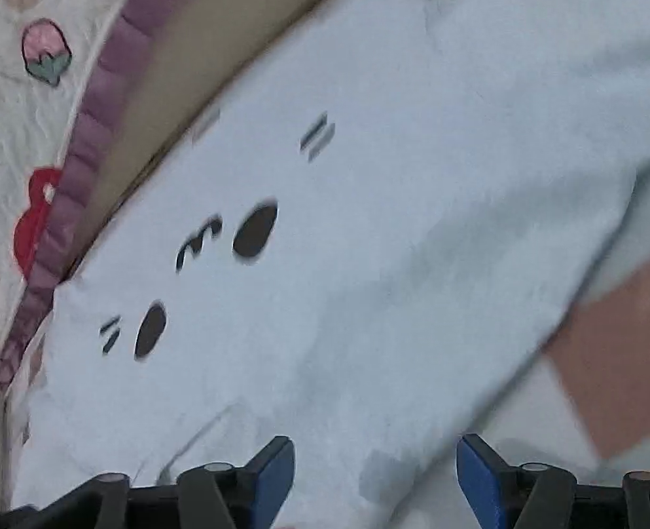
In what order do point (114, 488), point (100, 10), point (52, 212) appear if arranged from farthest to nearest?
point (52, 212)
point (100, 10)
point (114, 488)

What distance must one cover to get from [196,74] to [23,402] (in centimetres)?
53.0

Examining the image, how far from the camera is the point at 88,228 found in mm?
607

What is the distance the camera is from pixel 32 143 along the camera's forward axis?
1.654 ft

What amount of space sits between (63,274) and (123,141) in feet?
0.746

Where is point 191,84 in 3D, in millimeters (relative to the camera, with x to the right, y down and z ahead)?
(-158, -215, 530)

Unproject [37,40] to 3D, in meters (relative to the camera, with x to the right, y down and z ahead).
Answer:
(-0.319, -0.257, 0.427)

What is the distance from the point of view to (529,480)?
8.4 centimetres

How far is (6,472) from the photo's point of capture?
0.576 m

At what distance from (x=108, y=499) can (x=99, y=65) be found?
20.58 inches

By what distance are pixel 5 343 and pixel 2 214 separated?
255 mm

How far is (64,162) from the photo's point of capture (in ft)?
1.750

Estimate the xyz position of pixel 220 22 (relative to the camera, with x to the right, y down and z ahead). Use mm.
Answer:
(-120, -273, 488)

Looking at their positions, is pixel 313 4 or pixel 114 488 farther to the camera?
pixel 313 4

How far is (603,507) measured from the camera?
0.074 metres

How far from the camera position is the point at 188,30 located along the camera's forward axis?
1.581ft

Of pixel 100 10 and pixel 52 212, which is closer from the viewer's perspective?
pixel 100 10

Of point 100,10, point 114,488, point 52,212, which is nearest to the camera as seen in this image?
point 114,488

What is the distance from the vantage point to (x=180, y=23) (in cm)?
47.2

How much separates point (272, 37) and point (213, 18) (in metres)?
0.075

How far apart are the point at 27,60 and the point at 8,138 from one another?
10.3 centimetres

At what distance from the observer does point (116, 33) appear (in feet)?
1.478

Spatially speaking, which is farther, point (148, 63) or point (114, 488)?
point (148, 63)
